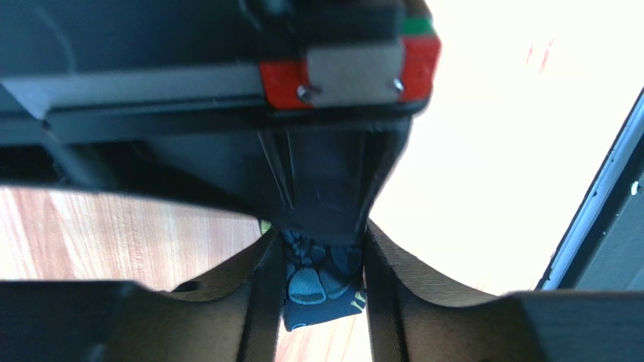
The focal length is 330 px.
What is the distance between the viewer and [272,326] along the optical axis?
0.334 feet

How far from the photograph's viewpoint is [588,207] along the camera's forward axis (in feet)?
0.614

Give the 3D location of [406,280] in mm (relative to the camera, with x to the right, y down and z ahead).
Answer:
(20, 24, 81)

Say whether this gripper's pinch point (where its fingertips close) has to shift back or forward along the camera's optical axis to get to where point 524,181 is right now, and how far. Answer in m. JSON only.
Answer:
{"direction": "forward", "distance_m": 0.020}

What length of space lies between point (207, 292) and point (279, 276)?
47mm

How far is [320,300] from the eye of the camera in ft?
0.414

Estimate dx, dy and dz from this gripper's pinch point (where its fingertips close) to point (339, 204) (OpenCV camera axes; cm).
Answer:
(0.5, -1.2, -4.7)

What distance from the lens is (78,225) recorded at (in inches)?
5.44

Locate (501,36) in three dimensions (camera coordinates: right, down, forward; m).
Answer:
(0.072, -0.061, 0.133)

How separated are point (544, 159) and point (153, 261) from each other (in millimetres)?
199

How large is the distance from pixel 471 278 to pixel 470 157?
0.082m

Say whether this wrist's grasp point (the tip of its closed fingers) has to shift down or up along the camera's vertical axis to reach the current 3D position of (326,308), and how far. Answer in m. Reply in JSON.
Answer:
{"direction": "down", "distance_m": 0.030}

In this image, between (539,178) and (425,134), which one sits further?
(539,178)

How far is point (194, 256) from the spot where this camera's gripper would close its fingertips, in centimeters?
6.4

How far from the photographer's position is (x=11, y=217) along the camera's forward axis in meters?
0.132

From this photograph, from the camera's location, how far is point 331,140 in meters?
0.080

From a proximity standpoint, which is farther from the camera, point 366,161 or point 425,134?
point 425,134

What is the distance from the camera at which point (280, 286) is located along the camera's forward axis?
0.116 meters

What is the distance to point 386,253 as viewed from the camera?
0.328 ft

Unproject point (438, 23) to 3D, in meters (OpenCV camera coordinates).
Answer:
(0.044, -0.063, 0.127)

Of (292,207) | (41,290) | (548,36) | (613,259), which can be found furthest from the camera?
(613,259)

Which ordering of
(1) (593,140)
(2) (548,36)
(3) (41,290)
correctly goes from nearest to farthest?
(3) (41,290)
(2) (548,36)
(1) (593,140)

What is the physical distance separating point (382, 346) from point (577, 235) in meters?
0.175

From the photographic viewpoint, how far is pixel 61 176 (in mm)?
67

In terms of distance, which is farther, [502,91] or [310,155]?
[502,91]

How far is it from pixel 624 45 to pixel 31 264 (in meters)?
0.280

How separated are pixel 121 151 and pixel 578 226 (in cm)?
23.3
